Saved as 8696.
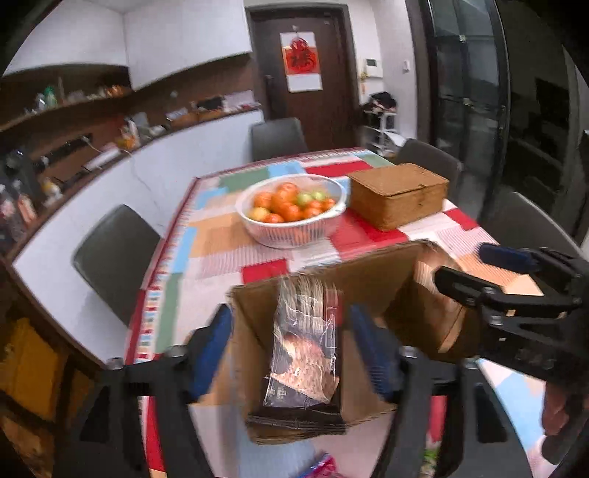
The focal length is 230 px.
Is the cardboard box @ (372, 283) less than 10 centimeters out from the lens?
No.

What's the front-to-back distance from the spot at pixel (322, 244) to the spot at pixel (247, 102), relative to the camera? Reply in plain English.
The distance from the camera to the spot at pixel (247, 102) exceeds that to the spot at pixel (322, 244) by 116.2 centimeters.

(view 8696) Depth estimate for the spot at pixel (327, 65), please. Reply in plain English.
The depth of the spot at pixel (327, 65) is 168.9 centimeters.

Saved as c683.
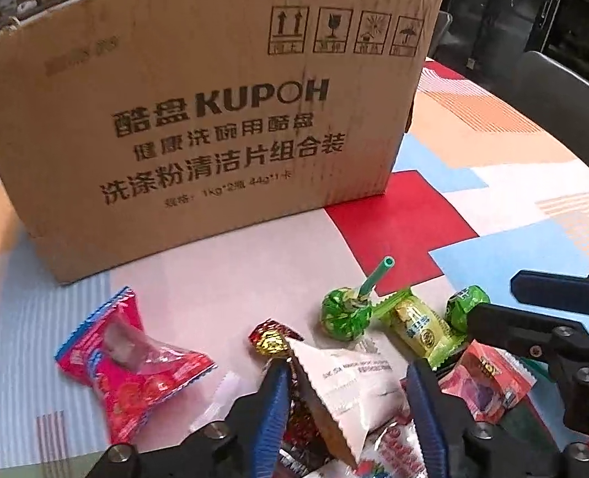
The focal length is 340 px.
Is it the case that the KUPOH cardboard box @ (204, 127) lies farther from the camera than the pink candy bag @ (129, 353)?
Yes.

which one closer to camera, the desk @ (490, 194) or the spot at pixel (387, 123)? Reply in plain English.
Of the desk @ (490, 194) and the spot at pixel (387, 123), the lower depth value goes to the spot at pixel (387, 123).

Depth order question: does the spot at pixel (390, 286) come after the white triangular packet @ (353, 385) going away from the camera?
Yes.

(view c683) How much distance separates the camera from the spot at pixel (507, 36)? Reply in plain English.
The depth of the spot at pixel (507, 36) is 114.7 centimeters.

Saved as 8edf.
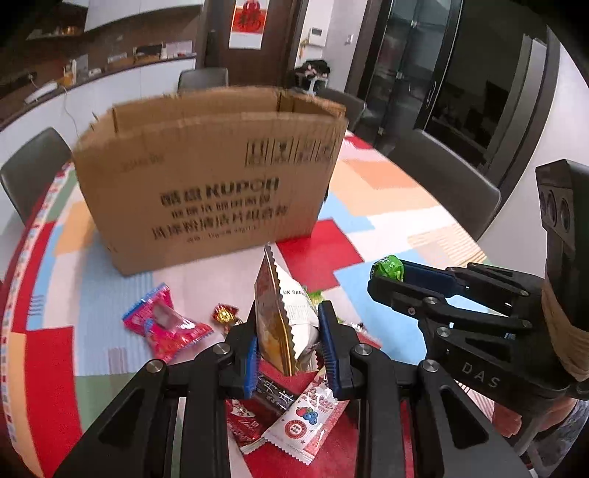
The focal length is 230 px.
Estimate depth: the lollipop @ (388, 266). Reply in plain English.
Measured from the camera, the lollipop @ (388, 266) is 14.8 centimeters away.

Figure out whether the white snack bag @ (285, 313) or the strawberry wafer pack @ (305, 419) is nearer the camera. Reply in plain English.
Comparing the strawberry wafer pack @ (305, 419) with the white snack bag @ (285, 313), the nearer to the camera is the white snack bag.

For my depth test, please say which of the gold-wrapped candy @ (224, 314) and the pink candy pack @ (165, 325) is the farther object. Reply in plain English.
Between the gold-wrapped candy @ (224, 314) and the pink candy pack @ (165, 325), the object deeper in the scene is the gold-wrapped candy.

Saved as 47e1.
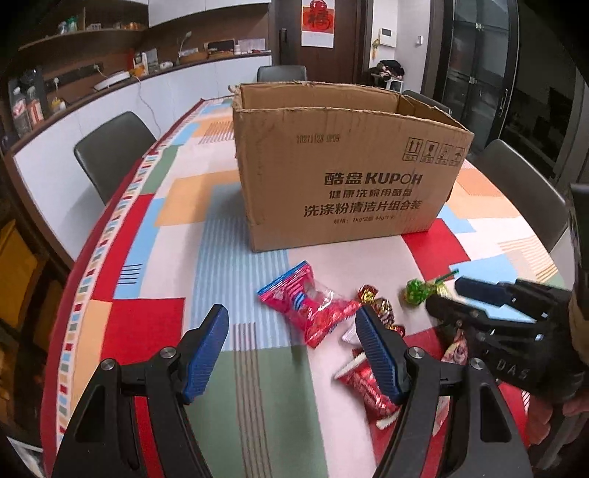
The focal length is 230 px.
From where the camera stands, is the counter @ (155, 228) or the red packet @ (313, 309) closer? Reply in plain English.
In the depth comparison of the counter @ (155, 228) and the red packet @ (313, 309), the closer one is the red packet.

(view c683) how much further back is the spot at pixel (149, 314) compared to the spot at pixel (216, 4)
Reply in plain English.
Relative to the spot at pixel (216, 4), the spot at pixel (149, 314) is further back by 5.8 centimeters.

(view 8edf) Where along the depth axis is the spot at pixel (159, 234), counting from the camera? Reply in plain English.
The distance from the camera to the spot at pixel (159, 234) is 17.7 centimeters.

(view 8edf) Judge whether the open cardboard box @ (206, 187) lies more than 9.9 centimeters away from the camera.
Yes.

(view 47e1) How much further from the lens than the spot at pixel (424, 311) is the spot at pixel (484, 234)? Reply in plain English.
Subtracting the depth of the spot at pixel (424, 311) from that of the spot at pixel (484, 234) gives 7.6 centimeters.

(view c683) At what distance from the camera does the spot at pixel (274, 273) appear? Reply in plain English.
The spot at pixel (274, 273) sits 18.8 centimeters from the camera.

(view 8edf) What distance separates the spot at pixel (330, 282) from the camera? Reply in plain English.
The spot at pixel (330, 282) is at a depth of 24.1 centimeters.

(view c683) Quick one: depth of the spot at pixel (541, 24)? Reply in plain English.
The spot at pixel (541, 24) has a depth from the camera of 92.3 centimeters.

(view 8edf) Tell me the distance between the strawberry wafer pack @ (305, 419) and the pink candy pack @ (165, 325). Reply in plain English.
The pink candy pack @ (165, 325) lies at a distance from the strawberry wafer pack @ (305, 419) of about 12.7 centimeters.

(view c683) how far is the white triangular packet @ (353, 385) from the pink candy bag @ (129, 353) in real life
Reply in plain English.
The real-world distance between the pink candy bag @ (129, 353) and the white triangular packet @ (353, 385) is approximately 9.4 centimeters.

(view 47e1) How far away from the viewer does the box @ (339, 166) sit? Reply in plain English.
The depth of the box @ (339, 166) is 17.0 centimeters.

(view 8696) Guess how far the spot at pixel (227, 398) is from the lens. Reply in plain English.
The depth of the spot at pixel (227, 398) is 25.7 centimeters.

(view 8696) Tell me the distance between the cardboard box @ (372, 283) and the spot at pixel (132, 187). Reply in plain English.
The straight-line distance between the cardboard box @ (372, 283) and the spot at pixel (132, 187) is 145.3 centimeters.

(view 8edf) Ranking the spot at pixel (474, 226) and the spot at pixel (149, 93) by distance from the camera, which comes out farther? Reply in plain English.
Comparing the spot at pixel (474, 226) with the spot at pixel (149, 93), the object at greater depth is the spot at pixel (149, 93).

